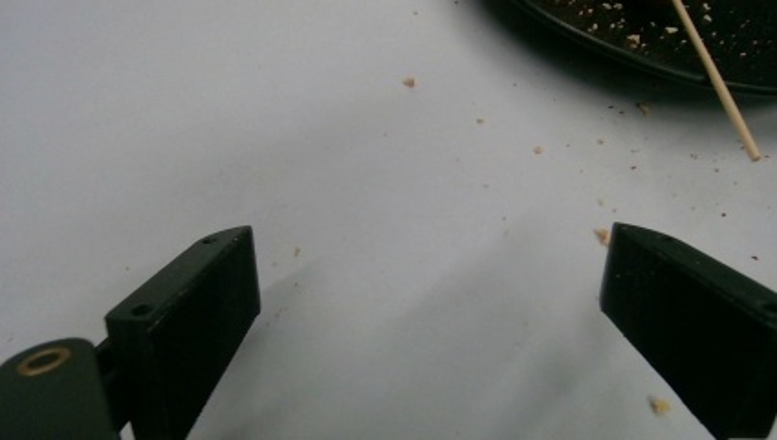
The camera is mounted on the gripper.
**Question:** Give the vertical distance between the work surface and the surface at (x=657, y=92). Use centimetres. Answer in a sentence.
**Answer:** The surface at (x=657, y=92) is 0.0 cm above the work surface.

